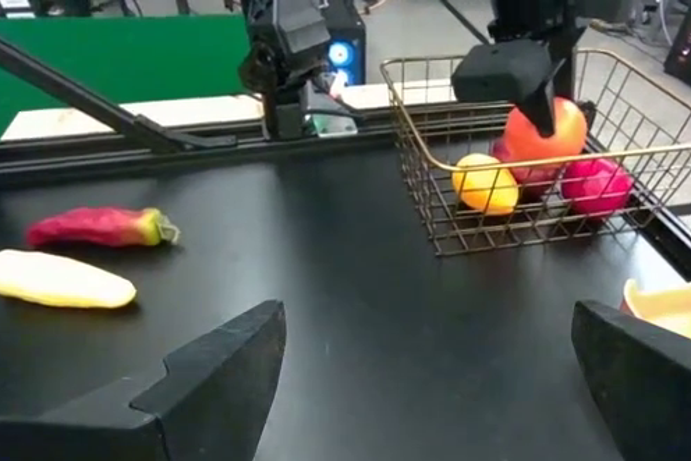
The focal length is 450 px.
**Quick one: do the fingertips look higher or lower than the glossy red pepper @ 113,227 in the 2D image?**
lower

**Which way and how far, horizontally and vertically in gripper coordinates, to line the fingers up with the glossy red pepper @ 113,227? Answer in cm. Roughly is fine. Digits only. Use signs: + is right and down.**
-27, 7

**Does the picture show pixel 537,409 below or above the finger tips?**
below

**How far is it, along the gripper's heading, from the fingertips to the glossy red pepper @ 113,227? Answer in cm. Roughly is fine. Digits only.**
30

